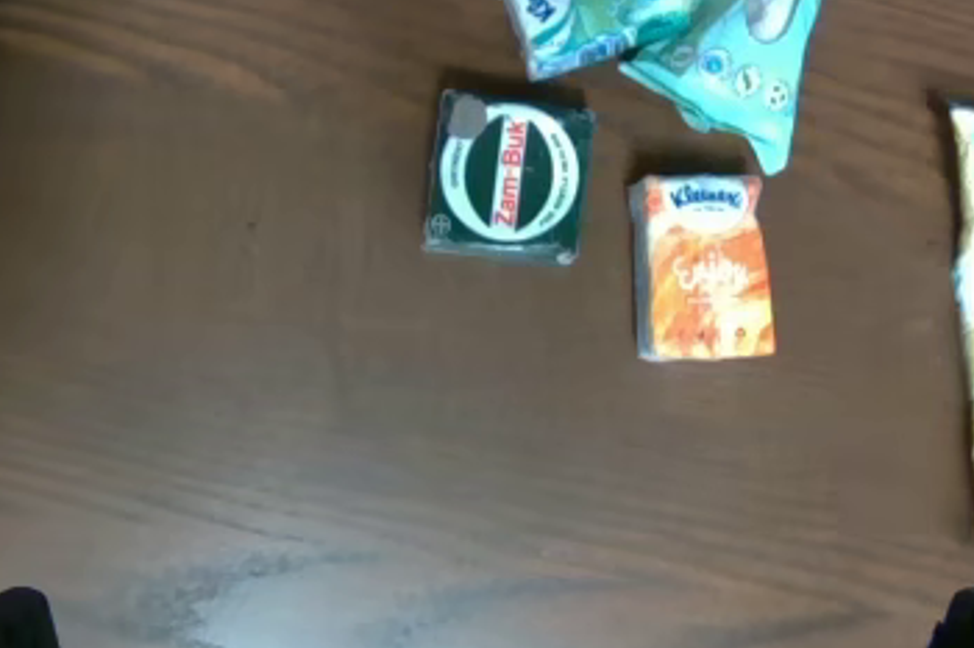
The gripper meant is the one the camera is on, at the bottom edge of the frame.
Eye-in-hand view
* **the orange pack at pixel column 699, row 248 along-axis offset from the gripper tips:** 0.263 m
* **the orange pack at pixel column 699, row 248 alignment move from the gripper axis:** right: 0.083 m, down: 0.058 m
